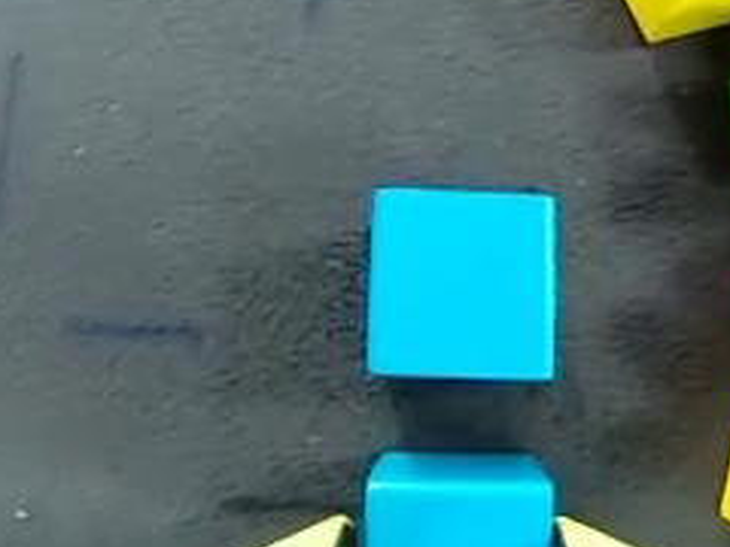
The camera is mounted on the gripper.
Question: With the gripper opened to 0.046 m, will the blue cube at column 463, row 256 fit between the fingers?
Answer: yes

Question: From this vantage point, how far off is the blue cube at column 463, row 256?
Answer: 10.3 cm

